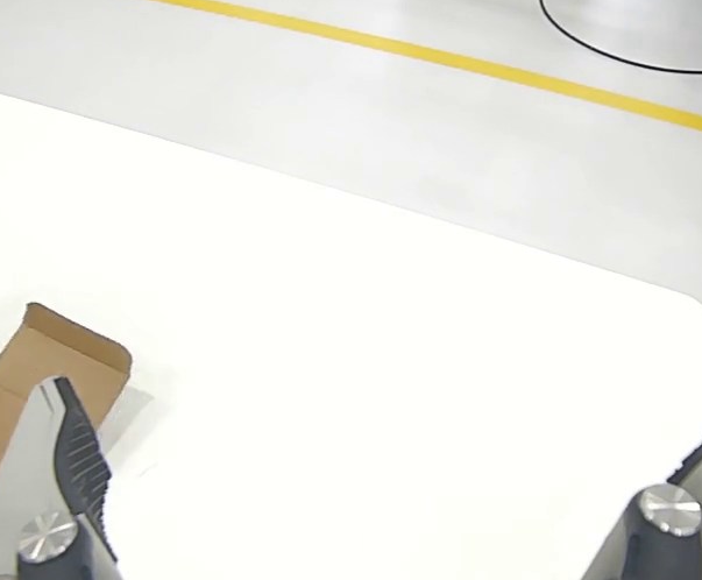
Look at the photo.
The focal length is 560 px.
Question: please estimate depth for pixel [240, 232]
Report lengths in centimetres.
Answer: 49.9 centimetres.

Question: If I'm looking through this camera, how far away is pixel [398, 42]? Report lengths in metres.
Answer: 1.926 metres.

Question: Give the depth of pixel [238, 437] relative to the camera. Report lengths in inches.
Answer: 14.9 inches.

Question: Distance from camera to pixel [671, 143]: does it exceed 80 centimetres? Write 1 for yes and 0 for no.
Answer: 1

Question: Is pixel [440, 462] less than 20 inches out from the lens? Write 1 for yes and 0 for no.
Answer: 1

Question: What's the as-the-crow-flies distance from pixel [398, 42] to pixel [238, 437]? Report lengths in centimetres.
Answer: 182.2 centimetres.

